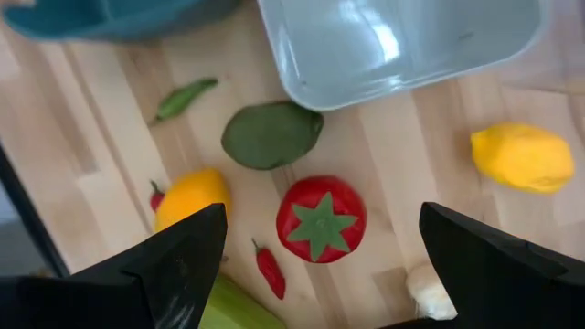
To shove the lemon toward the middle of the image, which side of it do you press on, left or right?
Right.

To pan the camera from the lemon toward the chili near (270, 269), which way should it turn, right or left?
Left.

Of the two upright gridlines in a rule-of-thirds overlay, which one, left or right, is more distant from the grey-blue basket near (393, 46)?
Left.

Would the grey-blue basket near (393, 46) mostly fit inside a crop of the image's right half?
Yes.

